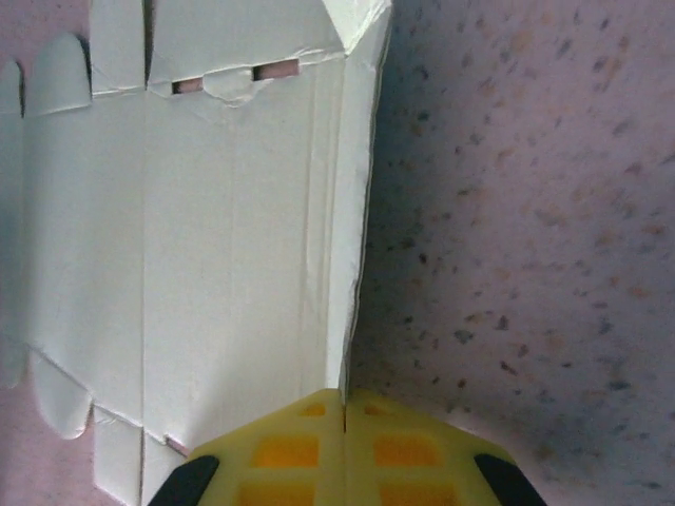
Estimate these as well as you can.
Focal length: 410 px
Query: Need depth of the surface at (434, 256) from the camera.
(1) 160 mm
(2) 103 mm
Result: (2)
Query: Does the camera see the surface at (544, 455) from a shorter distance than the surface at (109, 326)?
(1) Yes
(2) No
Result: (1)
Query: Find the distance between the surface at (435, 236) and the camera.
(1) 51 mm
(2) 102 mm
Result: (2)
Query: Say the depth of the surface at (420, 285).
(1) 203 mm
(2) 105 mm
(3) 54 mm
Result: (2)
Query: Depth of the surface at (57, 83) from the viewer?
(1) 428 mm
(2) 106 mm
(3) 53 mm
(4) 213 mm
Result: (4)
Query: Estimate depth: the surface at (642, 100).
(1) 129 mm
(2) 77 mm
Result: (2)
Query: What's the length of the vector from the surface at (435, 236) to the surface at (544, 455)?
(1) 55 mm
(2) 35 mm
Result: (1)
